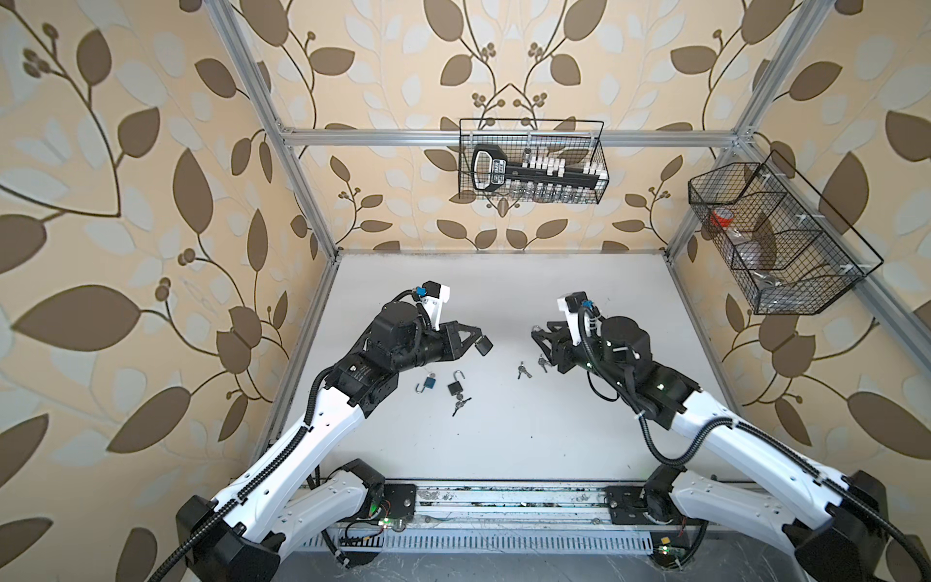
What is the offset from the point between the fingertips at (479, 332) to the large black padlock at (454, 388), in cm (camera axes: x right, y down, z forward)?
-6.4, 17.0, 21.0
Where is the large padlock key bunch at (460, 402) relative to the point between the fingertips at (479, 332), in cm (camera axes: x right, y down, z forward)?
-4.8, 19.8, 18.6
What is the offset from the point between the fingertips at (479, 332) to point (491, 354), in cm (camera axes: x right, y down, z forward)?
2.4, 4.3, -0.2
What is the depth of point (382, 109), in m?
0.907
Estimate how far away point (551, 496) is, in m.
0.766
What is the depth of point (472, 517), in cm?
74.1
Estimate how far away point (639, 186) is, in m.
1.061
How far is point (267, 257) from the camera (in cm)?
91.7
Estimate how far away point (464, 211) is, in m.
1.145
